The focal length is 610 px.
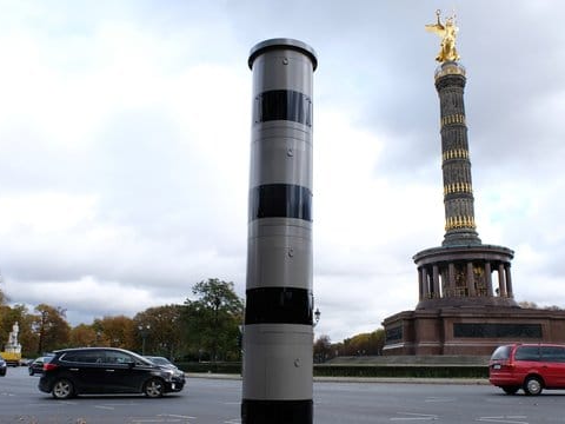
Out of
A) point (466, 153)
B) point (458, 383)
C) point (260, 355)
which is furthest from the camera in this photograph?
point (466, 153)

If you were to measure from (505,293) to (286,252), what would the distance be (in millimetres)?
56802

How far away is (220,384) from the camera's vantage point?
31.5 metres

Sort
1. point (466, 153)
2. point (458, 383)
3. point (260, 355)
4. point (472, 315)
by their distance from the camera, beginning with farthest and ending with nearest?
point (466, 153) → point (472, 315) → point (458, 383) → point (260, 355)

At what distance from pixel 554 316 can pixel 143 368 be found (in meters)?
42.2

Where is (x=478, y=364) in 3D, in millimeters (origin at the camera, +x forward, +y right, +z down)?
(46312, 14877, 11568)

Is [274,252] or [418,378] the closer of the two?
[274,252]

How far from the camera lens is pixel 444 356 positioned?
49126 millimetres

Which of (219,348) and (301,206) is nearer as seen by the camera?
(301,206)

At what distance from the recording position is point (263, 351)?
6.60m

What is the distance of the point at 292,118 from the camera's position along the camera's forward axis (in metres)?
7.15

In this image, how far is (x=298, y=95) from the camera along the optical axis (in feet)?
23.8

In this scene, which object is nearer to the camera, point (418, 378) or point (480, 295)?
point (418, 378)

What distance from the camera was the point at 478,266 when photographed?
195 ft

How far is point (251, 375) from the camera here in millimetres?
6632

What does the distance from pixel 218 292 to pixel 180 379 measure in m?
52.6

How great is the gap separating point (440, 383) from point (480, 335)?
73.1 ft

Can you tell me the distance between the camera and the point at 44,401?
18.2m

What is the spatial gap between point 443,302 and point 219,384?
31.2m

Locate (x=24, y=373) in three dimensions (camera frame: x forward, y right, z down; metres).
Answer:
(45.84, -19.16, 12.00)

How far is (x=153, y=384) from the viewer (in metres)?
20.1

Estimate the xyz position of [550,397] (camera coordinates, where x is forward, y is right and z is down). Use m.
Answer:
(20.07, 8.83, 6.11)

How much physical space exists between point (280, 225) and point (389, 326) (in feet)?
187
